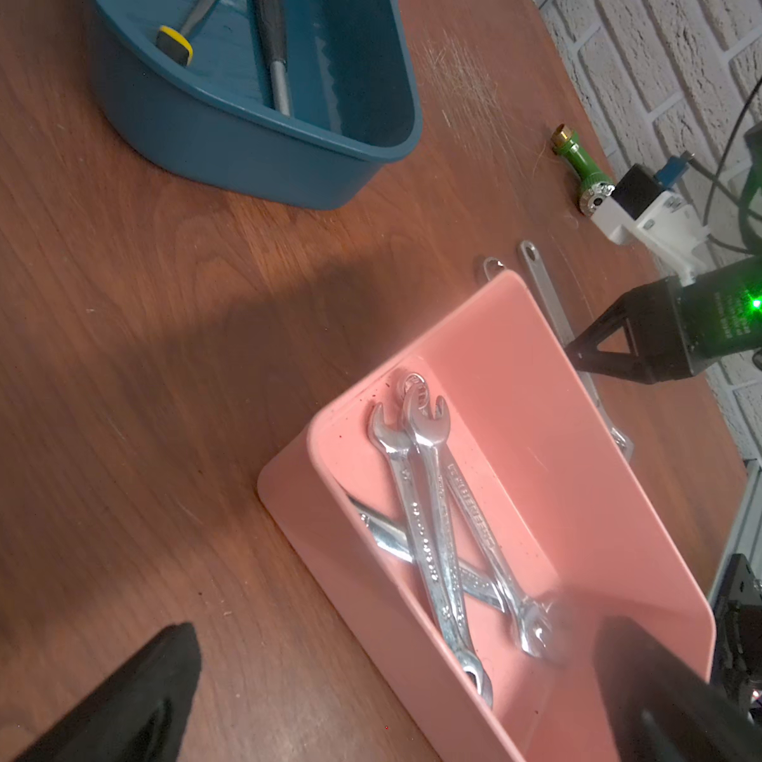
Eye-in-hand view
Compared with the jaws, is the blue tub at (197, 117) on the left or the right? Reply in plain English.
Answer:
Should be left.
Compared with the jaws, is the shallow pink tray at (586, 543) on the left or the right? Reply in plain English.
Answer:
Should be right.
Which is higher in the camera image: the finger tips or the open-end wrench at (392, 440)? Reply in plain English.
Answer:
The open-end wrench at (392, 440) is higher in the camera image.
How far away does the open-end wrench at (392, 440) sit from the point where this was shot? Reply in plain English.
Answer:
The depth is 0.244 metres.
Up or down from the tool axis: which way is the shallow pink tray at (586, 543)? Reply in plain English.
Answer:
Go down.
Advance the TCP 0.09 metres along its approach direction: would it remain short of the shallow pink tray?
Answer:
Yes.
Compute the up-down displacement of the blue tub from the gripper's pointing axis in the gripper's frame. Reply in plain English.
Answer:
Moving 0.101 metres up aligns it.
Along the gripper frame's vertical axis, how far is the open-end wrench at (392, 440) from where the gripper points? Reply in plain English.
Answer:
It's 0.049 metres down in the gripper's frame.
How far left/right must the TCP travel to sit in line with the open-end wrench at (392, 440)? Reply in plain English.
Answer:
Maybe 0.007 metres left.
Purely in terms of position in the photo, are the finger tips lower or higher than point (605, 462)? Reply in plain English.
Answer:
In the photo, the finger tips appear lower than point (605, 462).
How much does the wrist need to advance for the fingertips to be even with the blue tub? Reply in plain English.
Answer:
About 0.147 metres, forward only.
